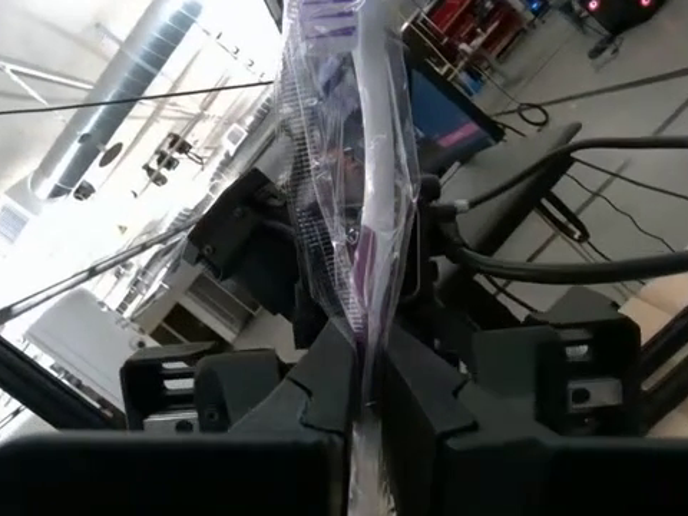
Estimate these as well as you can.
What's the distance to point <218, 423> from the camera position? It's roughly 15.3 centimetres from the lens.
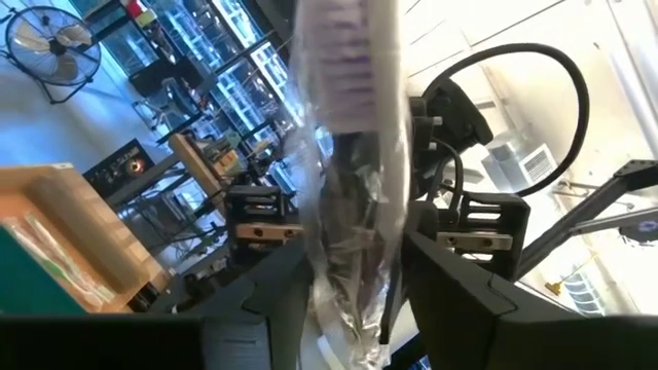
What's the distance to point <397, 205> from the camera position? It's roughly 9.7 centimetres from the lens.
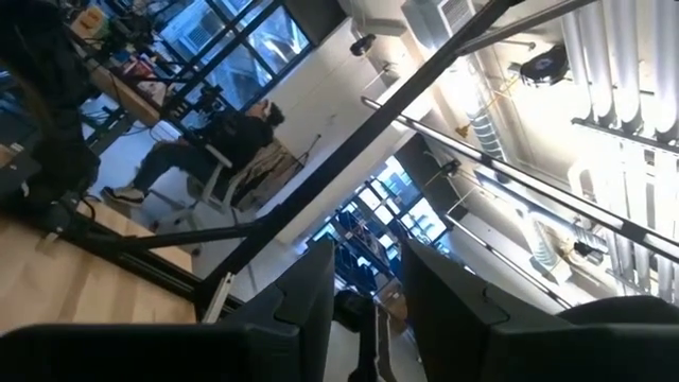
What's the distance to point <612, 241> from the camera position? It's roughly 298.0 centimetres from the lens.
